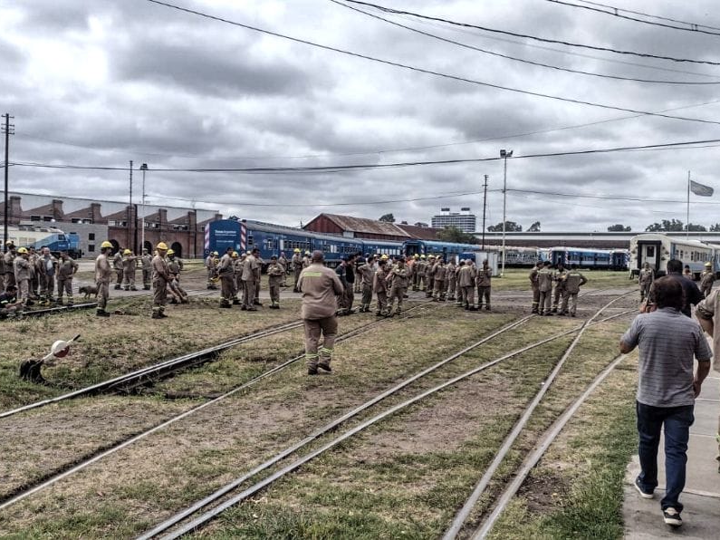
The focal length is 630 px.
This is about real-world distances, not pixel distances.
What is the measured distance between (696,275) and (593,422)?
140 ft

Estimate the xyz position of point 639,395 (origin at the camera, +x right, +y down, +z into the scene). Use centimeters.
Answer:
(208, 93, 473)

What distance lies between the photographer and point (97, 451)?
6.14 m

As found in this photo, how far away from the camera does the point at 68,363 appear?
10.2 meters

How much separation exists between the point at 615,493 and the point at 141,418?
17.1ft

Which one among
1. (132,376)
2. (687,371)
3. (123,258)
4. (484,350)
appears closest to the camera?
(687,371)

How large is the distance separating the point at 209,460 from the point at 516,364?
6.98 meters

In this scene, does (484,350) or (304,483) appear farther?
(484,350)

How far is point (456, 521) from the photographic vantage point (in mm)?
4558

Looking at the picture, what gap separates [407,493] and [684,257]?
43.4m

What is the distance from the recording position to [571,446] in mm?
6471

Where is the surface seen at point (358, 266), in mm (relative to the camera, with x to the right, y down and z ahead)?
(-68, -117, 23517)

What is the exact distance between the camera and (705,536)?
168 inches

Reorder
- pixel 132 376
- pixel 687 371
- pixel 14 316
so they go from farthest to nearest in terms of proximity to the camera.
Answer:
pixel 14 316
pixel 132 376
pixel 687 371

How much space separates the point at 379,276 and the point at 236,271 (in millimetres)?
5672

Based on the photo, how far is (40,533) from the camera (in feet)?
14.0

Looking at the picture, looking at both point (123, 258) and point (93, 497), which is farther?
point (123, 258)

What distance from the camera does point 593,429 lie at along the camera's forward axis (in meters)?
7.14

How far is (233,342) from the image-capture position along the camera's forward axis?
12884 millimetres

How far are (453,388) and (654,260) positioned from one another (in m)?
36.5

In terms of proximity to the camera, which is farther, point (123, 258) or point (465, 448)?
point (123, 258)

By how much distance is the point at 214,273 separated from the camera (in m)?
28.8

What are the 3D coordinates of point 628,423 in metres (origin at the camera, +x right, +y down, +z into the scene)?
(3.08, 1.76, 7.29)
